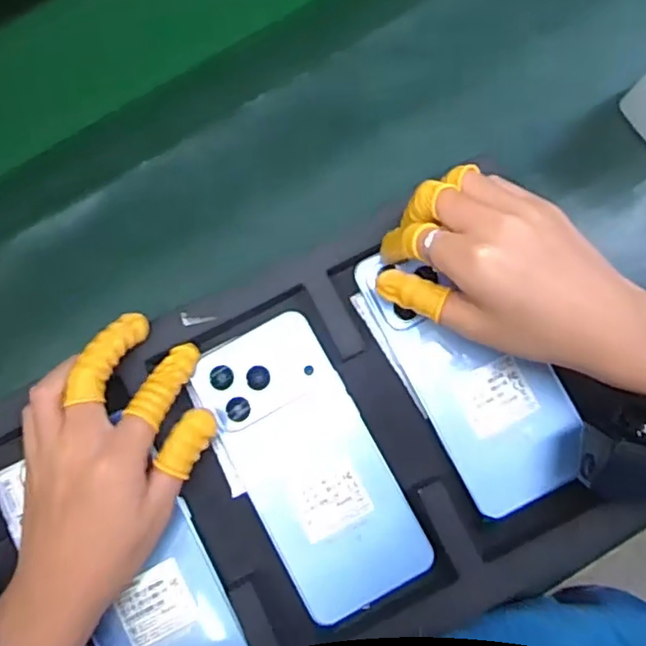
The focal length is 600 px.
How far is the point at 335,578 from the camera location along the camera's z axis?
334 mm

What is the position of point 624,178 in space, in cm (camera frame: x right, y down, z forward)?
(19.2, -9.2, 38.5)

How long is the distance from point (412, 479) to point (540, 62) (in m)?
0.282

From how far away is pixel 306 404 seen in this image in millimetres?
347

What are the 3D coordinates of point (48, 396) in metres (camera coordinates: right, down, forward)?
(-0.138, 0.037, 0.303)

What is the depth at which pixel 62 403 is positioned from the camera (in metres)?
0.305

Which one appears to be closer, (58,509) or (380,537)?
(58,509)

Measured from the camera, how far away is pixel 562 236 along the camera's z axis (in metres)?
0.290

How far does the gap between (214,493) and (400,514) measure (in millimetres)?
107

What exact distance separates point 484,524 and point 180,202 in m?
0.281

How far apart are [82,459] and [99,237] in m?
0.159

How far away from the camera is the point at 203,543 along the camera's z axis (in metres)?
0.338

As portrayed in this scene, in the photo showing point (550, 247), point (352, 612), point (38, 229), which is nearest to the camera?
point (550, 247)

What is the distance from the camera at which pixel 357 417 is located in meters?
0.345

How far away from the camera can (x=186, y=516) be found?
1.108 ft

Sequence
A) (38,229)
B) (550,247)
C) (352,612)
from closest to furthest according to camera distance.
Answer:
1. (550,247)
2. (352,612)
3. (38,229)

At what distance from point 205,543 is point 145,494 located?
0.186ft

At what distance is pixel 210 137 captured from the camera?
0.409m

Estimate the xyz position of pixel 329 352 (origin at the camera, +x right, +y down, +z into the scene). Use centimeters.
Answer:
(0.4, 1.7, 35.1)

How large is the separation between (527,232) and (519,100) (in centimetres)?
16.0

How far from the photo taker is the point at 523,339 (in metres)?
0.292

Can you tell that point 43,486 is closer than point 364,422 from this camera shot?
Yes

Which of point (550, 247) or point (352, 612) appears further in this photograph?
point (352, 612)
